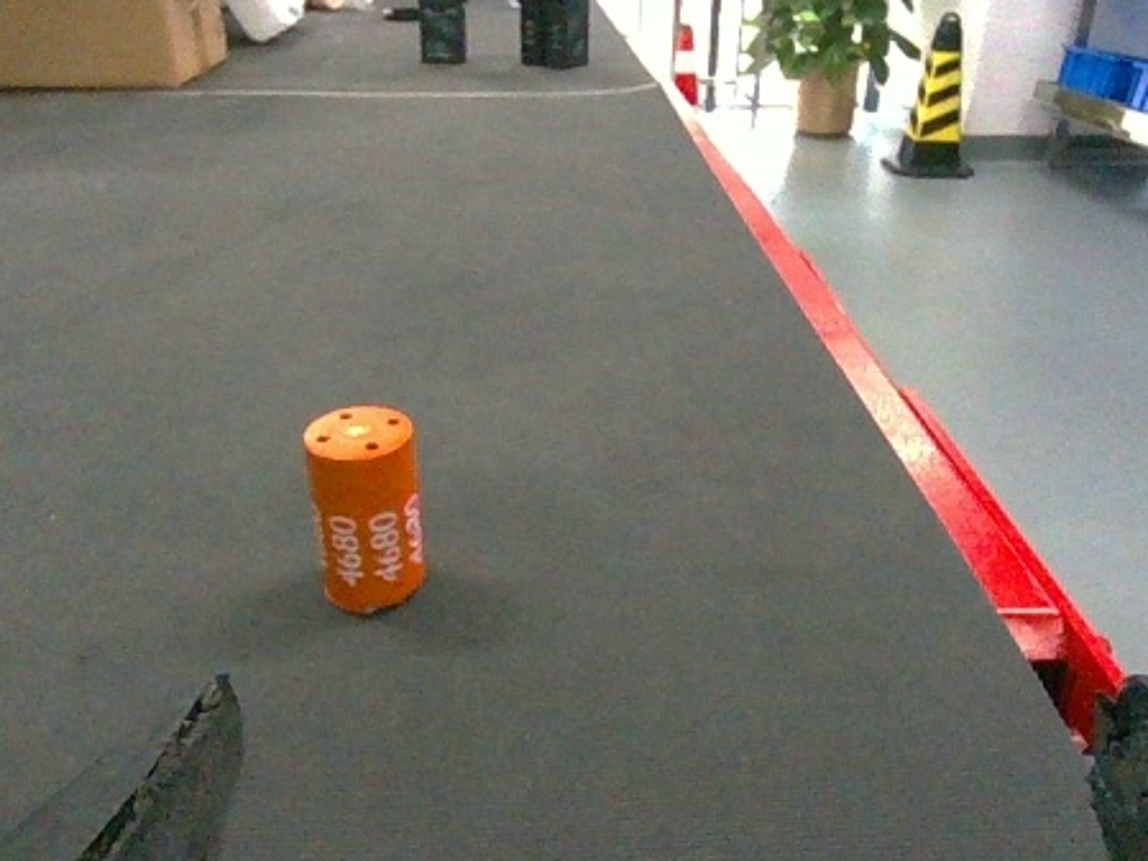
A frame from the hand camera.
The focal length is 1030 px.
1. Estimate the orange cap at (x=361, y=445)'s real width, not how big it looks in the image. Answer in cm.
About 4.1 cm
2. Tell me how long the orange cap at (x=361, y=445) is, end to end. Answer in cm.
About 8.6 cm
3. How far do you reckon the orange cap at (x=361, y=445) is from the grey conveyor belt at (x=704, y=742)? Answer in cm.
About 17.4 cm
